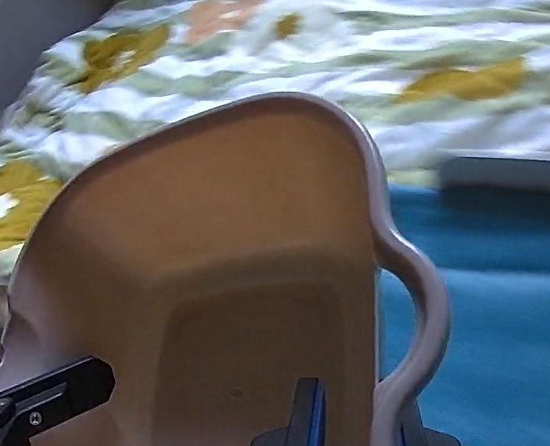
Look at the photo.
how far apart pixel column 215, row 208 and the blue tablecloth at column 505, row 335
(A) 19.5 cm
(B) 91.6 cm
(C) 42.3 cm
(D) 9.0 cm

A

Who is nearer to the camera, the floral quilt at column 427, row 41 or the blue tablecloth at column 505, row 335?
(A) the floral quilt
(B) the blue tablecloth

B

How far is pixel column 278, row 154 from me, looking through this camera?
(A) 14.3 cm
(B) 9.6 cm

A

